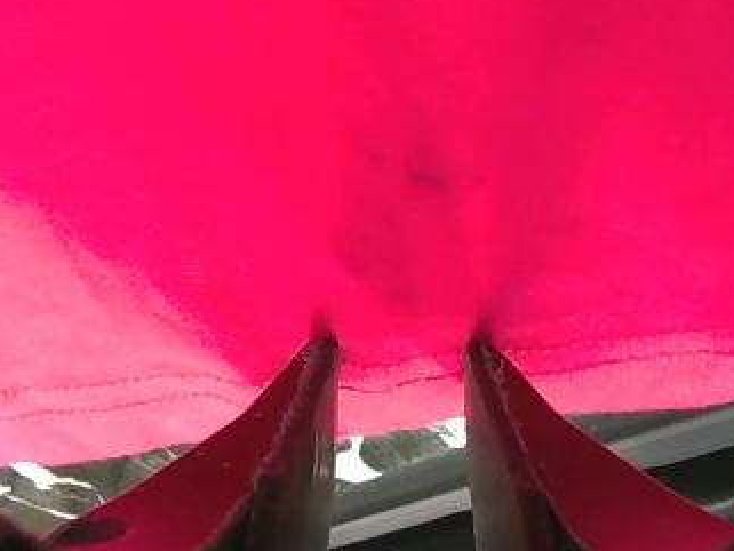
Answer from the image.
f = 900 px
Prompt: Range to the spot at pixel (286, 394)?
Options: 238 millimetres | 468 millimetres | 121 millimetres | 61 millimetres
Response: 121 millimetres

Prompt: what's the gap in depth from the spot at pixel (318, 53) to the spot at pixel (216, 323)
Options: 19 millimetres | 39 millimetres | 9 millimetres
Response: 39 millimetres

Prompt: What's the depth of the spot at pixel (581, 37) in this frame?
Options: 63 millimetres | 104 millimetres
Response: 104 millimetres

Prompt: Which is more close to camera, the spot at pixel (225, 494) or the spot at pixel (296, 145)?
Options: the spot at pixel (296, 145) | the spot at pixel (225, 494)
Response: the spot at pixel (225, 494)

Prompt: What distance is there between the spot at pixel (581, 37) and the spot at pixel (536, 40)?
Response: 5 millimetres

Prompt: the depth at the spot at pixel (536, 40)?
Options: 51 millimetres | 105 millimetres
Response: 105 millimetres

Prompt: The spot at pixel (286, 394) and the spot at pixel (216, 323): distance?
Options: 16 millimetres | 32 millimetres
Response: 32 millimetres

